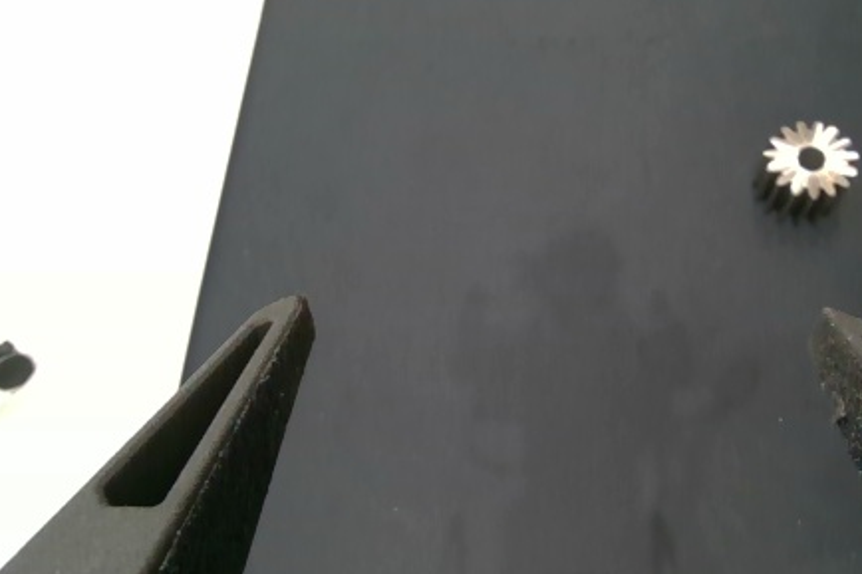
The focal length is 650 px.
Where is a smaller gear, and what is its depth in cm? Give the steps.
Location: (807, 167)
Edge pixels: (765, 155), (849, 184)
Apparent size = sqrt((849 - 765)**2 + (184 - 155)**2) = 89 px
Actual size ~ 4.9 cm
Distance = focal length * actual size / apparent size = 650 * 4.9 / 89 = 35.8 cm
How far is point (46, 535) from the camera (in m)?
0.071
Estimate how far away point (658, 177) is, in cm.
40.6
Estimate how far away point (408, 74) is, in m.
0.450
